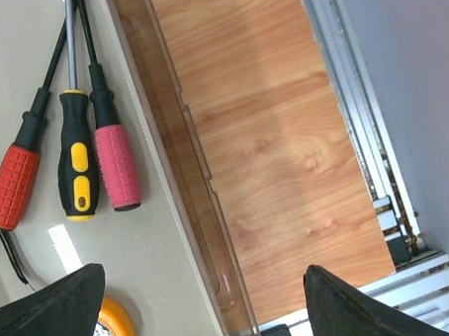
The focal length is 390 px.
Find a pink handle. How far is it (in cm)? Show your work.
Location: (116, 157)
Edges: (108, 125), (127, 209)
Apparent span = sqrt((127 - 108)^2 + (209 - 125)^2) = 86 px
Physical span: about 5.5 cm
Distance from the camera = focal length * physical span / apparent span = 390 * 5.5 / 86 = 24.9 cm
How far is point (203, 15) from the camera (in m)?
0.434
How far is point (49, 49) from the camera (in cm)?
25.4
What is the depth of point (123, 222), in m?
0.268
